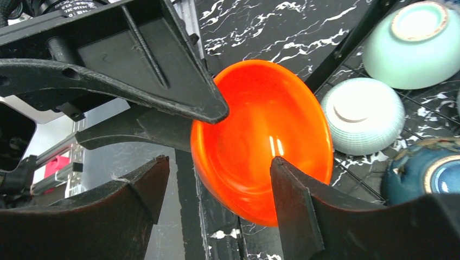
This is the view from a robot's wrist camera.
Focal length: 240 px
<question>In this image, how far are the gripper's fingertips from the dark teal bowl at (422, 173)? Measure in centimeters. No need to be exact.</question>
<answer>22</answer>
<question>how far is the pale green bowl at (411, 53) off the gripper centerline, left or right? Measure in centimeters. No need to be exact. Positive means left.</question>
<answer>-23</answer>
